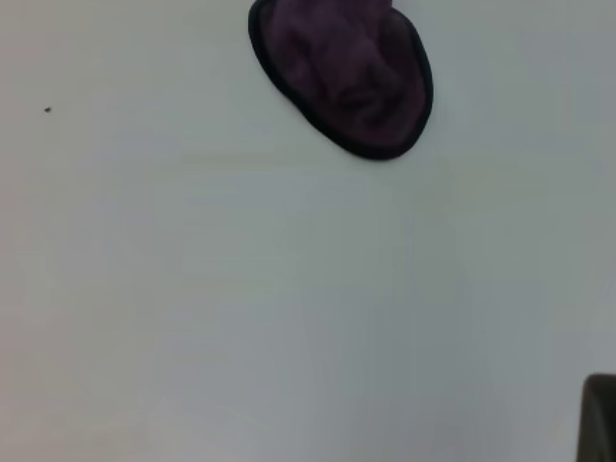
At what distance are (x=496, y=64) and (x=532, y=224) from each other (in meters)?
0.134

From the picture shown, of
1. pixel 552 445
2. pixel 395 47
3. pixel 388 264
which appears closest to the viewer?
pixel 552 445

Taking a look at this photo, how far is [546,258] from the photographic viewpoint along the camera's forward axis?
54.3 centimetres

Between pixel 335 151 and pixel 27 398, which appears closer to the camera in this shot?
pixel 27 398

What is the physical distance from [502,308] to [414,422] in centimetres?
9.1

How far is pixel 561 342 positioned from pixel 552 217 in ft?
0.288

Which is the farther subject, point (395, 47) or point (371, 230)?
point (395, 47)

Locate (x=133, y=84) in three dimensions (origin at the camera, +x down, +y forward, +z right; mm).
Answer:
(-100, 597, -119)

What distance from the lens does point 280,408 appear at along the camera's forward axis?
1.604 ft

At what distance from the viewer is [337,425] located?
0.486m

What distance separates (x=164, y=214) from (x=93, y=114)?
3.62 inches

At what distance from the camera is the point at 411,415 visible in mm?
490

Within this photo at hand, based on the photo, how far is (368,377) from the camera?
500 mm

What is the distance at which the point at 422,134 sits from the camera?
1.926 feet

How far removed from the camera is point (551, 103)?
60.6 cm

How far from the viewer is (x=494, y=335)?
1.692 feet

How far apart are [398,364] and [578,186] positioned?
0.180m

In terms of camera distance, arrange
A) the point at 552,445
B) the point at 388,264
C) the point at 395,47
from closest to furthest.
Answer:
the point at 552,445, the point at 388,264, the point at 395,47

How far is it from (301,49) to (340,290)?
179 mm

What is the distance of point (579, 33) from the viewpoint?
640mm

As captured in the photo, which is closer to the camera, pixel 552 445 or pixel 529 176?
pixel 552 445

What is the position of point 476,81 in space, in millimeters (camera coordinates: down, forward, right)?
(-107, 612, 121)

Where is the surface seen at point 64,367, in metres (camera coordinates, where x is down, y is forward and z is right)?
(0.076, 0.497, -0.135)
